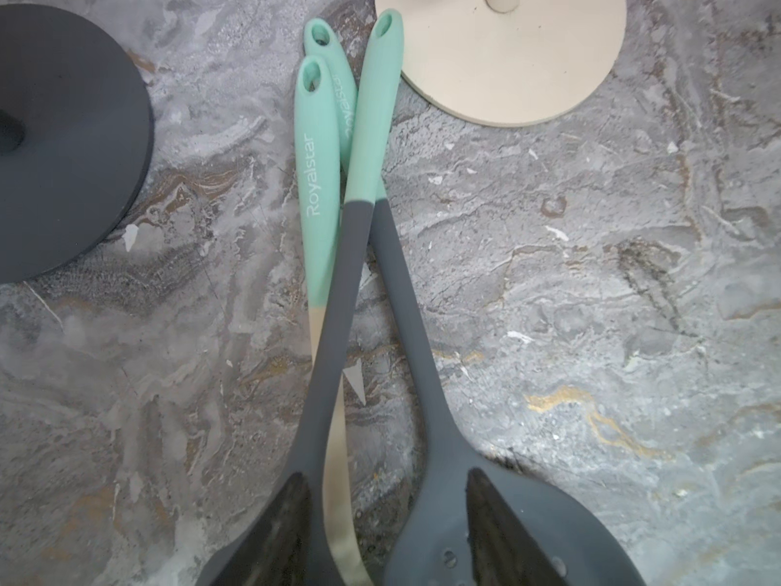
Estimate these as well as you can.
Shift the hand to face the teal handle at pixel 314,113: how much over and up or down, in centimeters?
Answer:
Roughly 3.3 centimeters left and 9.2 centimeters up.
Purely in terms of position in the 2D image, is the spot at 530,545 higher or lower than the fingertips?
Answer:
In the 2D image, the spot at 530,545 appears lower than the fingertips.
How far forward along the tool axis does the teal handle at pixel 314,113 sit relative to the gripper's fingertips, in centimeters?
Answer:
It's 10.5 centimeters.
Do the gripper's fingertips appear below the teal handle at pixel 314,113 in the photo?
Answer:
Yes.
